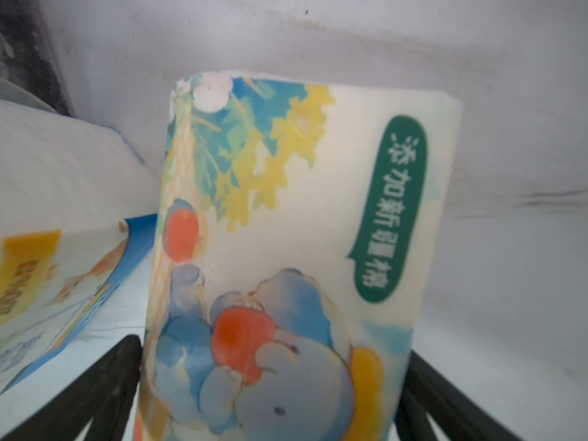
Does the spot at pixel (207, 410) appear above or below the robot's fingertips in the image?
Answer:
below
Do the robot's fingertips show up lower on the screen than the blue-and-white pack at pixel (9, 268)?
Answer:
yes
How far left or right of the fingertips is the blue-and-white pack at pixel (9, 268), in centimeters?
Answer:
6.7 centimeters left
